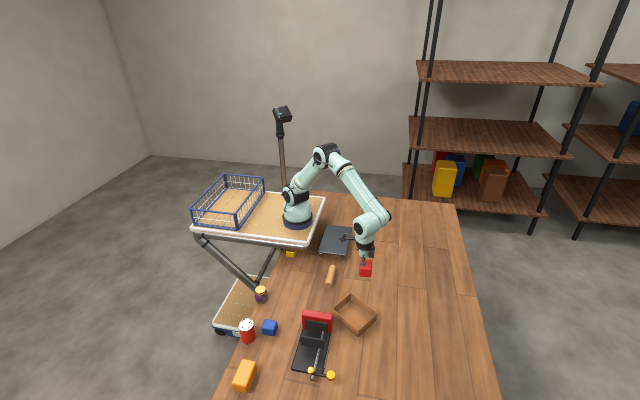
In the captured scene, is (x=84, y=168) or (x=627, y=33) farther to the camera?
(x=84, y=168)

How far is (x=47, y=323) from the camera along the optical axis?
2448 mm

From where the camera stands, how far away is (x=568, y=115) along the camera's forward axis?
3.56 metres

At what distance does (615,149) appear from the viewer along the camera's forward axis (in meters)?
2.87

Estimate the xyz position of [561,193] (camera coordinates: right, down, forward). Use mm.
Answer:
(2529, -68, 3393)

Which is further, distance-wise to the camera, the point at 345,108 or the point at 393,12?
the point at 345,108

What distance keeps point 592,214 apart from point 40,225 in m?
5.63

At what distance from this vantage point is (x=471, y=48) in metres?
3.43

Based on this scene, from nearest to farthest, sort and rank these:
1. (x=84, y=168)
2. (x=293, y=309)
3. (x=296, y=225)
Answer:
(x=293, y=309), (x=296, y=225), (x=84, y=168)

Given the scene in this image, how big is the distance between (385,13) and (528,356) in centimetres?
334.4

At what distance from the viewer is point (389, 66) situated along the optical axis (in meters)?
3.69

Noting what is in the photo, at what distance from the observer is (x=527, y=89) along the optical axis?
3.52 meters

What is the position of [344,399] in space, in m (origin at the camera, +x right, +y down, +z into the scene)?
(0.089, 0.721, 1.172)

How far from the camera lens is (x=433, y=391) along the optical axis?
1.19 meters

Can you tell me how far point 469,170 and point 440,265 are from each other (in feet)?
8.23

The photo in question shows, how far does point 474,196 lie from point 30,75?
4.71 meters

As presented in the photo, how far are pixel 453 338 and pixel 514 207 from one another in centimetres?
231.4

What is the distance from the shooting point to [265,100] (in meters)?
4.21

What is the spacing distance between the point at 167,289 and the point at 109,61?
128.77 inches

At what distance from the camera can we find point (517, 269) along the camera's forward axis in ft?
9.36

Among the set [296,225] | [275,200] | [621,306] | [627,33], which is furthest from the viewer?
[627,33]

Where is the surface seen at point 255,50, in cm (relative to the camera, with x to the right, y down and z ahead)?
(-77.8, -180.2, 390.6)

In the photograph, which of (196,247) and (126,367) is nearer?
(126,367)
